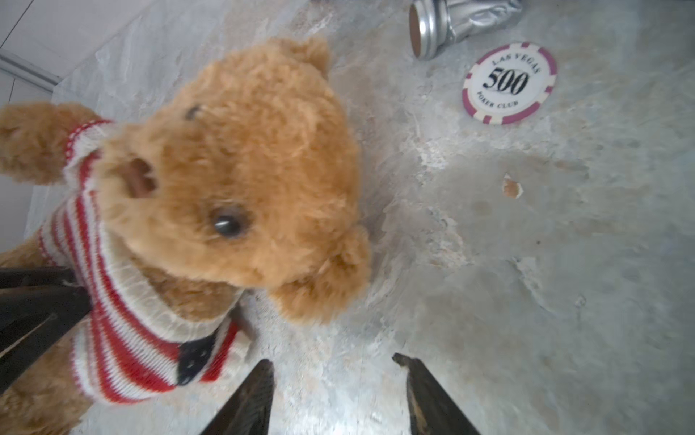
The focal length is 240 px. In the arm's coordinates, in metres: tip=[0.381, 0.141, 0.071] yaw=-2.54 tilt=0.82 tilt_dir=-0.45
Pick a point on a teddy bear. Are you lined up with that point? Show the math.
Teddy bear: at (208, 206)
Where the gripper would land if lowered vertically: (376, 347)
Error right in the image ≈ -0.041 m
Error up in the image ≈ 0.061 m
Image right, in the arm's axes = (cos(yaw), sin(yaw)) = (cos(-2.54), sin(-2.54)) = (-0.824, -0.566)
Image up, in the arm's axes = (-sin(yaw), cos(yaw)) = (0.566, -0.824)
Move = error right * image right + error up * image up = -0.041 * (-0.824, -0.566) + 0.061 * (0.566, -0.824) = (0.068, -0.027) m
Target = tip + move = (0.381, 0.141) + (0.068, -0.027) = (0.449, 0.114) m
Length of the move = sqrt(0.068^2 + (-0.027)^2) = 0.073 m
Lined up (within 0.02 m)? 0.073 >= 0.02, so no
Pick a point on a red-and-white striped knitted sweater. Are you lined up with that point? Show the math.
Red-and-white striped knitted sweater: at (141, 351)
Where the gripper would land if lowered vertically: (376, 347)
Error right in the image ≈ -0.110 m
Error up in the image ≈ 0.000 m
Image right, in the arm's axes = (cos(yaw), sin(yaw)) = (cos(-2.54), sin(-2.54)) = (-0.824, -0.566)
Image up, in the arm's axes = (-sin(yaw), cos(yaw)) = (0.566, -0.824)
Move = error right * image right + error up * image up = -0.110 * (-0.824, -0.566) + 0.000 * (0.566, -0.824) = (0.091, 0.062) m
Target = tip + move = (0.381, 0.141) + (0.091, 0.062) = (0.472, 0.203) m
Length of the move = sqrt(0.091^2 + 0.062^2) = 0.110 m
Lined up (within 0.02 m)? 0.110 >= 0.02, so no
